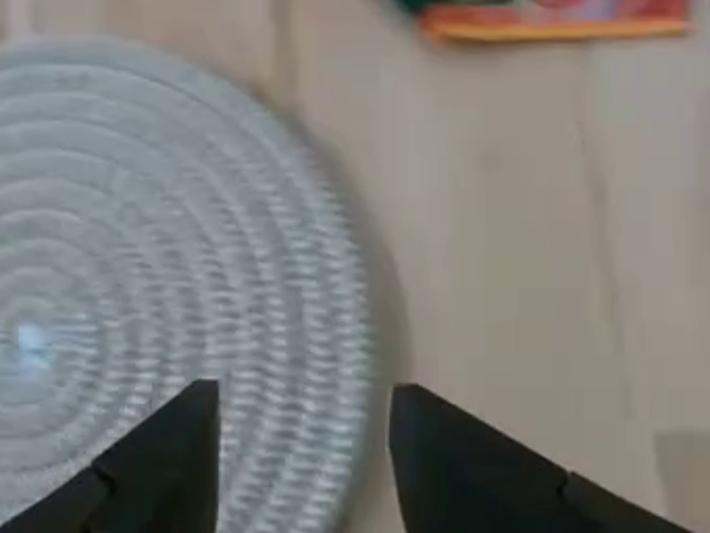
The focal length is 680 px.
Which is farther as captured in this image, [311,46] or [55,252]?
[311,46]

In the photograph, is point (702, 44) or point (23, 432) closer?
point (23, 432)

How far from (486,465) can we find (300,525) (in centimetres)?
11.6

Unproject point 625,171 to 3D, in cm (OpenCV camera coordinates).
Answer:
(7.6, -2.7, 20.7)

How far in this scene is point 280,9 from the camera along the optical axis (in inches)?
8.49

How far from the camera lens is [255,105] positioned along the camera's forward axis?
203 mm

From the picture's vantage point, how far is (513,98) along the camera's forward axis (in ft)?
0.69

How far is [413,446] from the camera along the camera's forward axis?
95mm

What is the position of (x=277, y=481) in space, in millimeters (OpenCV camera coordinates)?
(-21, 59, 182)

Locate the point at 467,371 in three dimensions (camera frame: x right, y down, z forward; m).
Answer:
(0.031, 0.030, 0.194)

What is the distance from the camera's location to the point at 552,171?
0.21 metres

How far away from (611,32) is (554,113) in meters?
0.03

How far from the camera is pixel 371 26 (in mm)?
215

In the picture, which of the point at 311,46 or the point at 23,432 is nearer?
the point at 23,432

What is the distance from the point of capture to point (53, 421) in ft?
0.60

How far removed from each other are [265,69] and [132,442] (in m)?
0.16

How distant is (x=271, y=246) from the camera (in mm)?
195

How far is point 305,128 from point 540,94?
7.0 cm

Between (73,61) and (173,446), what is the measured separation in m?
0.17

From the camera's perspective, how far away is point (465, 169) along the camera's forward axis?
20.6 centimetres
